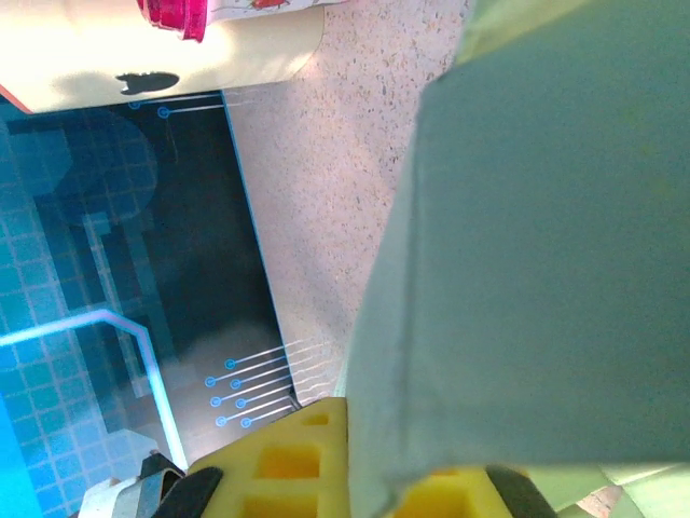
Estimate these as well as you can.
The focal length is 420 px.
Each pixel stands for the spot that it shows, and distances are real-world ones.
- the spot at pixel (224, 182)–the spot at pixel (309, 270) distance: 0.341m
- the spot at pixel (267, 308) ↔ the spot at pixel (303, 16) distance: 0.547m
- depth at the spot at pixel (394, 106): 0.235m
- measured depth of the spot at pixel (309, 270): 0.460m
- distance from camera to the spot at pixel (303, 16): 0.278m
